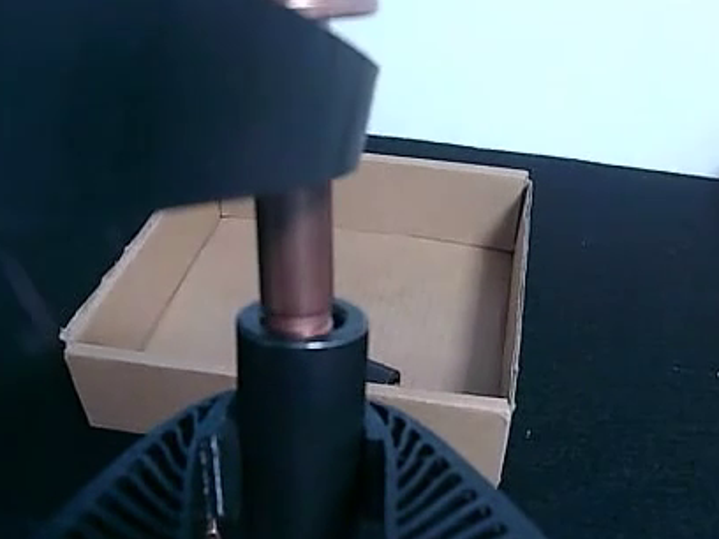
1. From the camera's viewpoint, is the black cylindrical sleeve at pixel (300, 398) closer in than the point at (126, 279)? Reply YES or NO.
YES
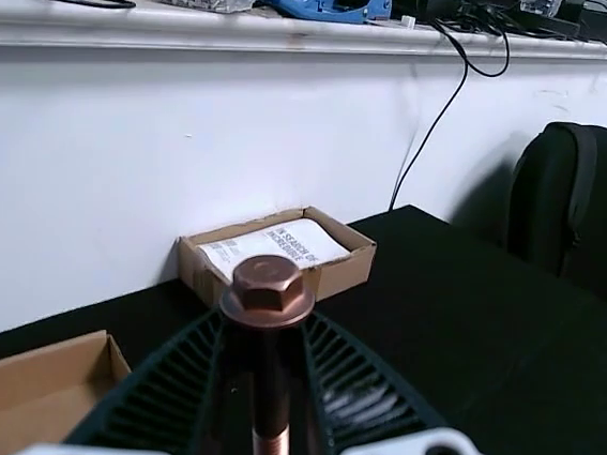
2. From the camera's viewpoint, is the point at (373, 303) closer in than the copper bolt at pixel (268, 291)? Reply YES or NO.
NO
